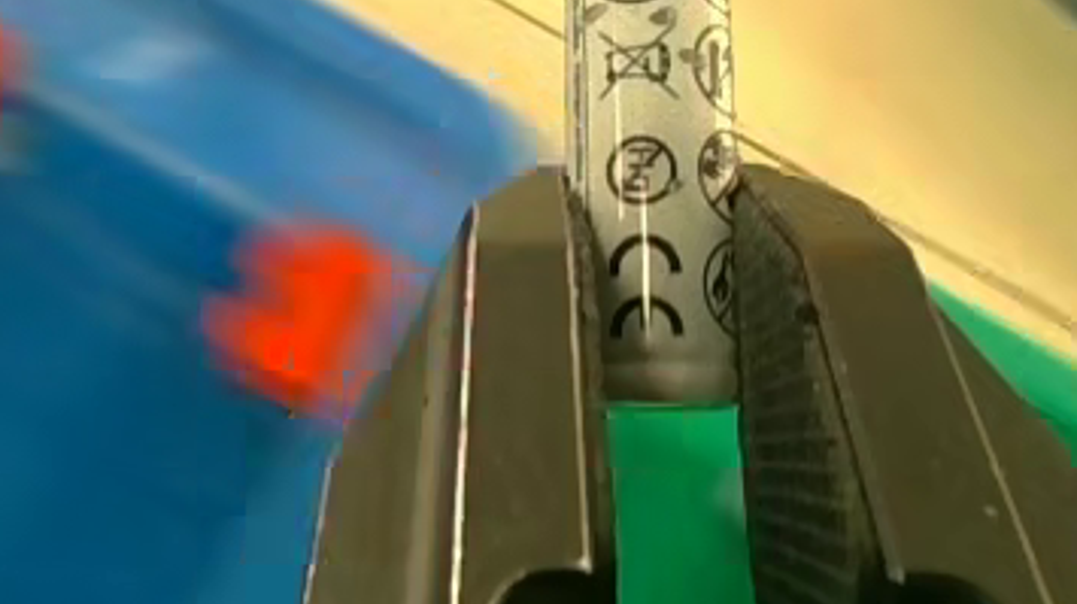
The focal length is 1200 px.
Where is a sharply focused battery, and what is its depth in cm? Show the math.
Location: (644, 104)
Edges: (564, 117), (731, 114)
Apparent size = sqrt((731 - 564)^2 + (117 - 114)^2) = 167 px
Actual size: about 1.4 cm
Depth = focal length * actual size / apparent size = 1200 * 1.4 / 167 = 10.1 cm
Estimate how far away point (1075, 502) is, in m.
0.06
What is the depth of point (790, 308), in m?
0.07
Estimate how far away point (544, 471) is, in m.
0.06
